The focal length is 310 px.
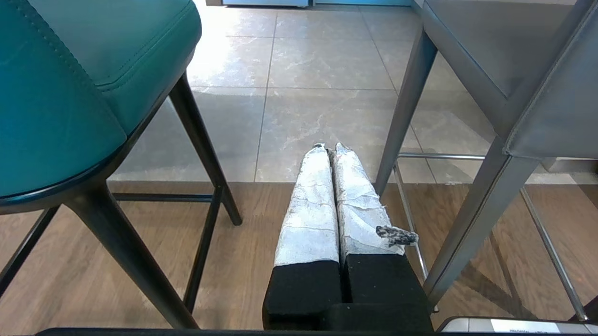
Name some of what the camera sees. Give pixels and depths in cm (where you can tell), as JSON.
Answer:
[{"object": "teal stool", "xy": [68, 83], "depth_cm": 22.7}, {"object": "grey stool", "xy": [520, 78]}]

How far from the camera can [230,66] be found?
60.95 inches

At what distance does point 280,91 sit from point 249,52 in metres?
0.430

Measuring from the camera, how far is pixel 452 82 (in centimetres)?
148.8

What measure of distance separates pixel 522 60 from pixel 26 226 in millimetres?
1185

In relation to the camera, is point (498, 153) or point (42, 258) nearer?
point (498, 153)

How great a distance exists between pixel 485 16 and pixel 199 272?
26.18 inches

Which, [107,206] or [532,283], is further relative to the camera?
[532,283]

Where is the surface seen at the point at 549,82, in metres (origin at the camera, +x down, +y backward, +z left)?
(-0.076, -0.275, -0.225)

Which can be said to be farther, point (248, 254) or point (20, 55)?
point (248, 254)

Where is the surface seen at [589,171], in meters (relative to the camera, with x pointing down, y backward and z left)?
(0.013, -1.050, -0.999)

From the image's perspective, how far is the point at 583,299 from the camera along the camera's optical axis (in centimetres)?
74.7

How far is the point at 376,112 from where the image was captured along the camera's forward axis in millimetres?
1300

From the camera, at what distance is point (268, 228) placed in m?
0.877

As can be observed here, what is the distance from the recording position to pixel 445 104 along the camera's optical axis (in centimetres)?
135.6

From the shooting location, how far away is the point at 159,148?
1.090 meters

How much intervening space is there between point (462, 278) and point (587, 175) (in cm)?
68.2

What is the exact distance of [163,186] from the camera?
0.969 metres
